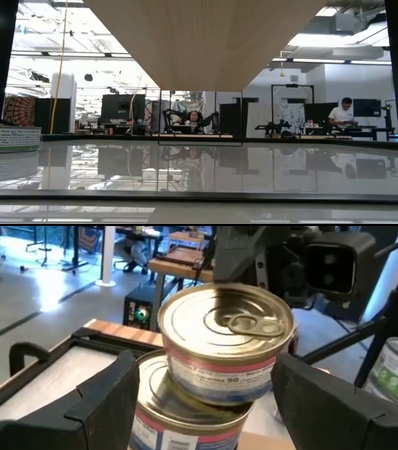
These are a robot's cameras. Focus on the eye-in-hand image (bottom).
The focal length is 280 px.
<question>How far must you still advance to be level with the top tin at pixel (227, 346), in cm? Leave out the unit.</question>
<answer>3.2</answer>
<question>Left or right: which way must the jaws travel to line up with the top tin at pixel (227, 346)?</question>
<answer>right</answer>
